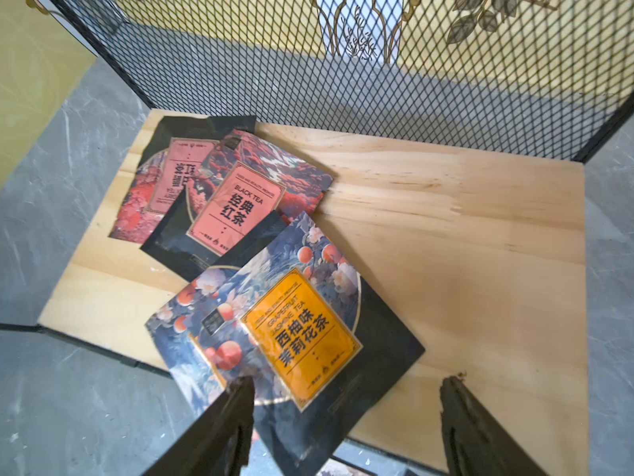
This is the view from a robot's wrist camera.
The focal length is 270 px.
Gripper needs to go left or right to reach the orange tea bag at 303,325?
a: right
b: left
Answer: b: left
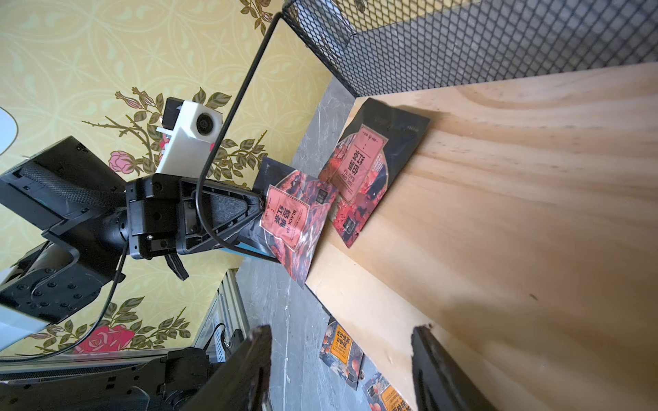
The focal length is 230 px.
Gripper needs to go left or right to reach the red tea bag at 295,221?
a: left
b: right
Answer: a: left
